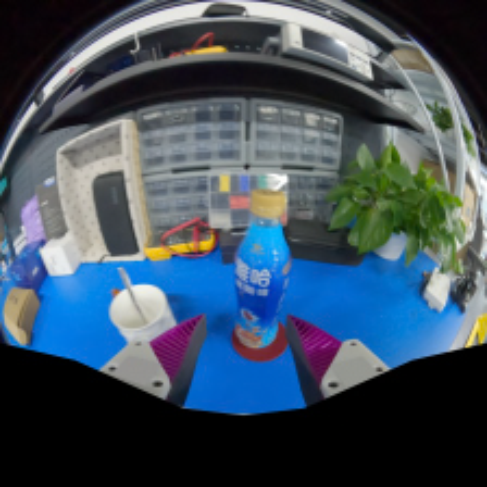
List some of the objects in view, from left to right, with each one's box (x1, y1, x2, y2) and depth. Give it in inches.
- black rectangular case: [93, 172, 139, 257], 13.3 in
- white mug: [109, 285, 176, 341], 9.5 in
- yellow multimeter: [143, 228, 215, 261], 17.3 in
- black rectangular case: [220, 228, 246, 263], 16.9 in
- red round coaster: [233, 322, 287, 361], 10.1 in
- blue plastic bottle: [235, 189, 291, 348], 6.3 in
- black rectangular case: [285, 220, 363, 265], 16.2 in

